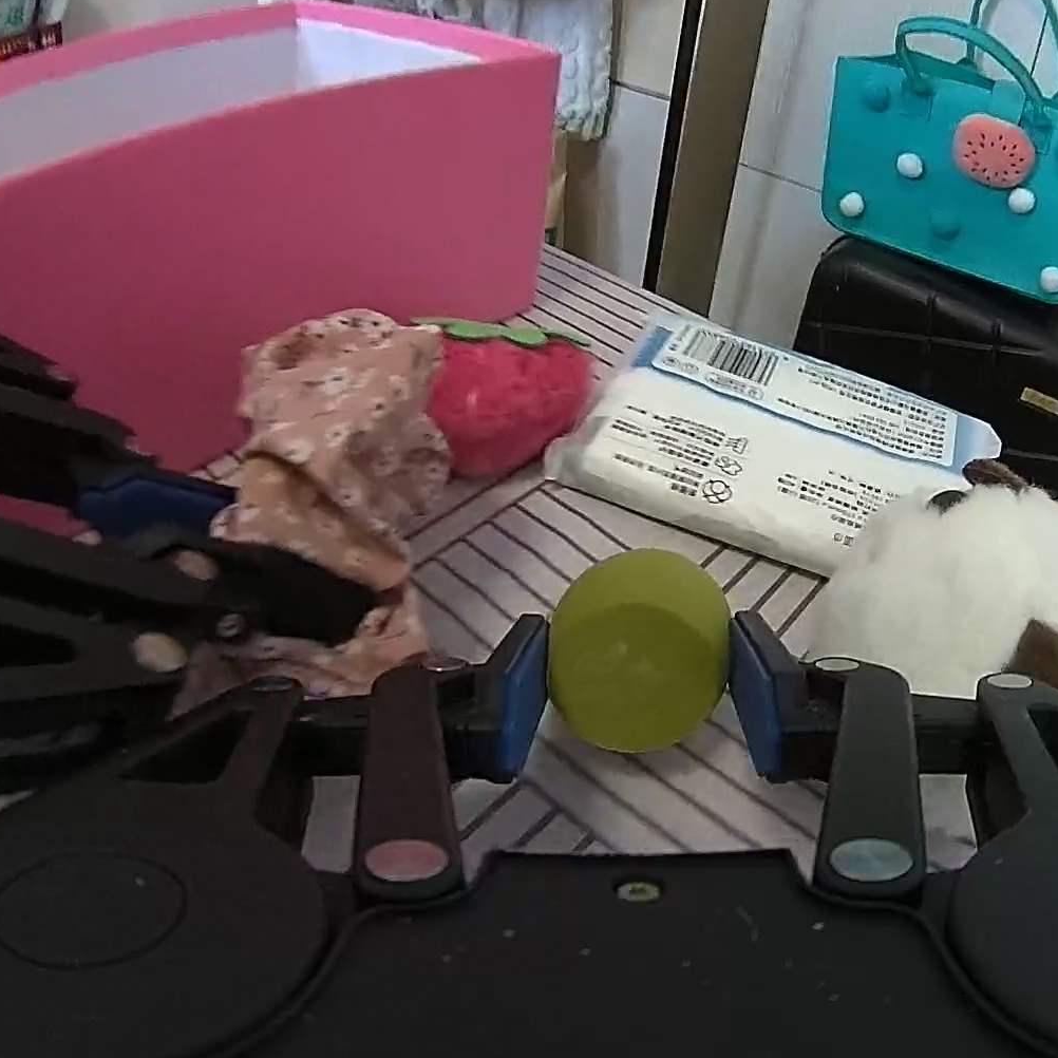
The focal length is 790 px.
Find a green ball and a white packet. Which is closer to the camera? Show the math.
Green ball: at (637, 646), depth ≈ 14.7 cm
White packet: at (766, 451), depth ≈ 23.4 cm
Depths: 14.7 < 23.4
Answer: green ball
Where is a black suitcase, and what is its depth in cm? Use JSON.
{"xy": [1024, 365], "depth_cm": 69.1}
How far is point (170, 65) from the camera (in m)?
0.29
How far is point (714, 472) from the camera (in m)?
0.22
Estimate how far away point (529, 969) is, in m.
0.05
